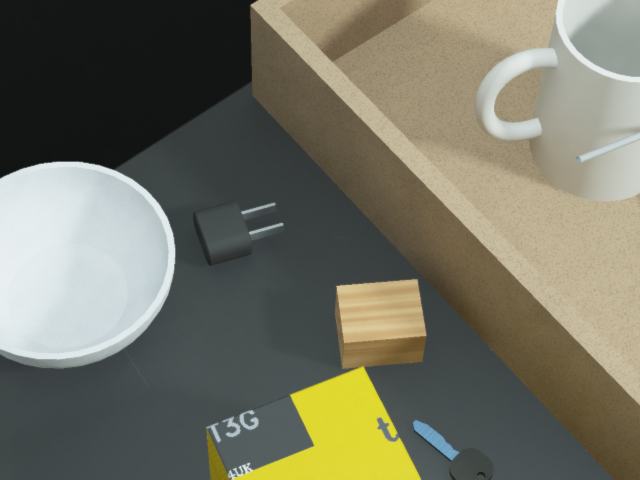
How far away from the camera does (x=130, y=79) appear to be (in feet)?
4.169

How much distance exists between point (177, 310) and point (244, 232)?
0.051 metres

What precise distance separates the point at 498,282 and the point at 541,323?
0.029 m

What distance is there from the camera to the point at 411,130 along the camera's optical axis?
2.911ft

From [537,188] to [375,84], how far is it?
4.16 inches

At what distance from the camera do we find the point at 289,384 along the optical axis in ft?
2.659

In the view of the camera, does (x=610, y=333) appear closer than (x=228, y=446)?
No

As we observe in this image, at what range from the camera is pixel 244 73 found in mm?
1377

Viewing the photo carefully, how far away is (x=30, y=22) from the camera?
3.741 ft

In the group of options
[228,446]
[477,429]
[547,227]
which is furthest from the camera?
[547,227]

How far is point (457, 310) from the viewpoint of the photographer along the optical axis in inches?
32.72

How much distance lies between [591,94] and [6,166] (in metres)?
0.571

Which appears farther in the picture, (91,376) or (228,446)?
(91,376)

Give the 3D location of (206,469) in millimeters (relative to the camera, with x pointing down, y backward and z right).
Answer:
(107, -786, -53)

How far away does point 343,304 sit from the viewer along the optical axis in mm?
804

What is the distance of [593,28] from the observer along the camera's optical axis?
2.805 ft

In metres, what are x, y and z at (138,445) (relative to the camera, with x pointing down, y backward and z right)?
(0.097, -0.792, -0.085)
